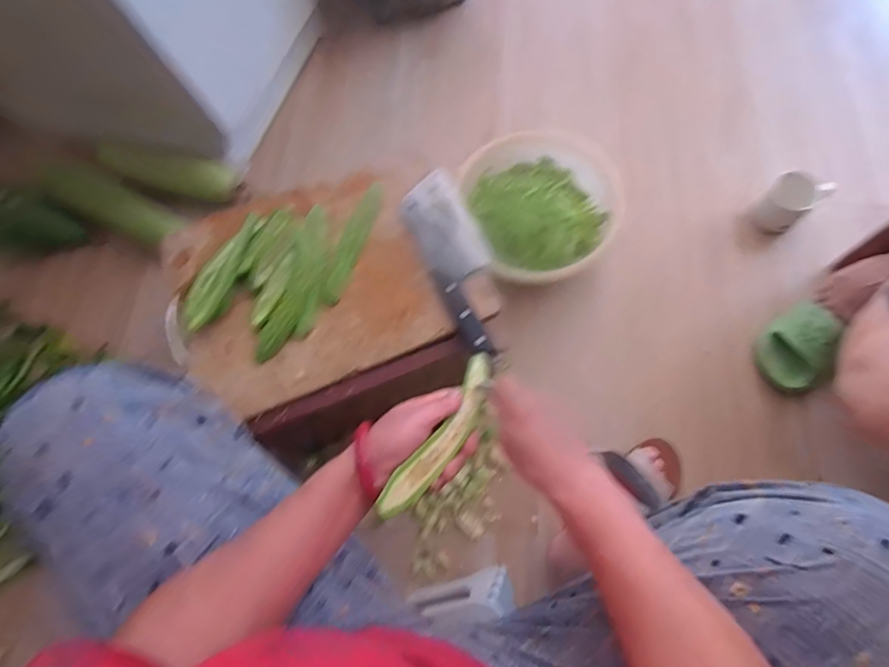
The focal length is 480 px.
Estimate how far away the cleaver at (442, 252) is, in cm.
63.6
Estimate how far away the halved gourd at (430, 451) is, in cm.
45.4
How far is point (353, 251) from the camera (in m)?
0.649
